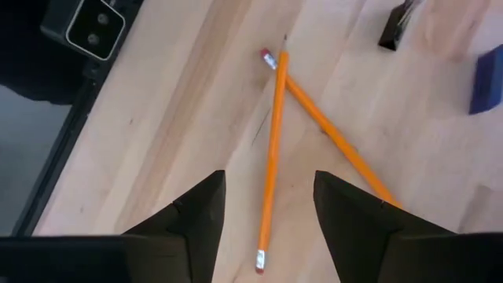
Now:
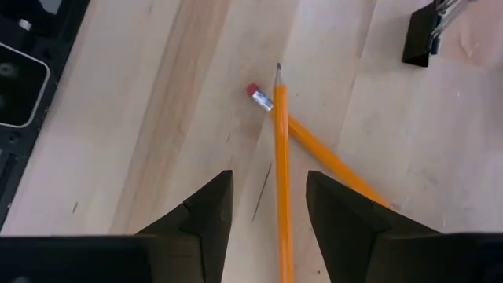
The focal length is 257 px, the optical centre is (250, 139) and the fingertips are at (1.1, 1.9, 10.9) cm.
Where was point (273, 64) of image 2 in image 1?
[282, 35]
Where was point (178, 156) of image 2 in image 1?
[206, 95]
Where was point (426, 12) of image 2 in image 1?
[399, 10]
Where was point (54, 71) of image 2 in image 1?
[127, 23]
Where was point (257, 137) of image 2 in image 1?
[262, 89]
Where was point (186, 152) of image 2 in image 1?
[211, 95]
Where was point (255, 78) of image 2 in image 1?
[267, 44]
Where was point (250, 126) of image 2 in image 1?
[259, 80]
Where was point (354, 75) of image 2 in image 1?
[341, 51]
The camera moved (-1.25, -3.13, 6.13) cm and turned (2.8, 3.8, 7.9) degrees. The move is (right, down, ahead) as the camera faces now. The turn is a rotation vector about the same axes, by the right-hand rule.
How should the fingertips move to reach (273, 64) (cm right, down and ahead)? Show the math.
In image 1: (282, 35)
Lens distortion: small
With the camera's turn undone = (282, 35) rotated by (-2.8, -3.8, -7.9) degrees = (251, 48)
Parallax in x = 251 − 273 = -22 px
Pixels from centre = 251 − 250 = 1 px
Depth = (focal length × move right − pixels from centre × move ahead) / parallax = (257 × (-1.25) − 1 × 6.13) / (-22) = (-321.25 − 6.13) / (-22) = -327.38 / (-22) = 14.9 cm
Right of the camera = (x − centre x) × depth / focal length = (273 − 250) × 14.9 / 257 = 1.3 cm
Down from the camera = (y − centre y) × depth / focal length = (64 − 139) × 14.9 / 257 = -4.3 cm
Offset = (right, down, depth) − fingertips = (1.3, -4.3, 14.9) − (1.1, 1.9, 10.9) = (0.2, -6.2, 4.0) cm
Would closing now pinch that exact spot? no
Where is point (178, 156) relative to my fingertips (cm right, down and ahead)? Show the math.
In image 1: (206, 95)
Lens distortion: small
With the camera's turn undone = (206, 95) rotated by (-2.8, -3.8, -7.9) degrees = (184, 115)
Parallax in y = 115 − 156 = -41 px
Pixels from centre = 115 − 139 = -24 px
Depth = (focal length × move down − pixels from centre × move ahead) / parallax = (257 × (-3.13) − (-24) × 6.13) / (-41) = (-804.41 − (-147.12)) / (-41) = -657.29 / (-41) = 16.0 cm
Right of the camera = (x − centre x) × depth / focal length = (178 − 250) × 16.0 / 257 = -4.5 cm
Down from the camera = (y − centre y) × depth / focal length = (156 − 139) × 16.0 / 257 = 1.1 cm
Offset = (right, down, depth) − fingertips = (-4.5, 1.1, 16.0) − (1.1, 1.9, 10.9) = (-5.6, -0.8, 5.1) cm
Would closing now pinch that exact spot? no
